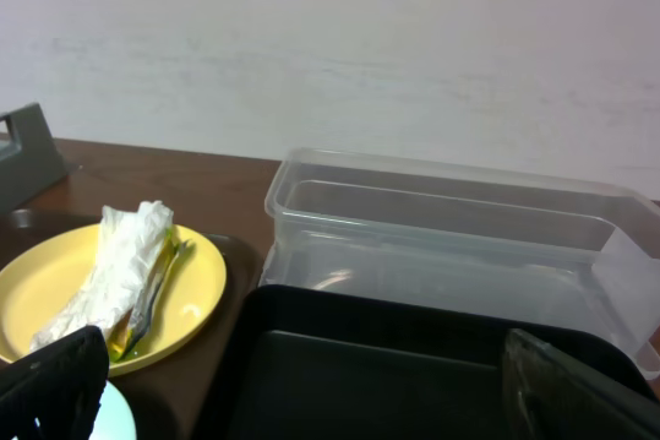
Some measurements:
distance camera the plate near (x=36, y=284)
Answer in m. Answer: about 0.339 m
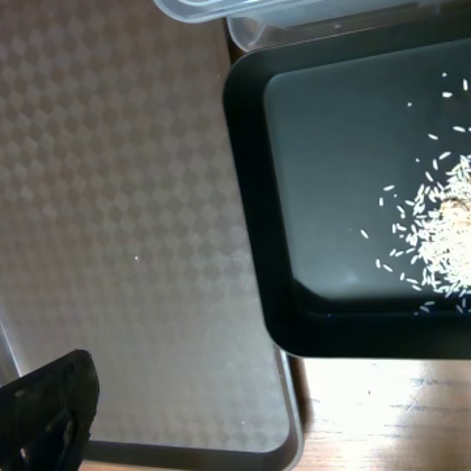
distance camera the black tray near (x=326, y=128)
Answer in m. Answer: about 0.266 m
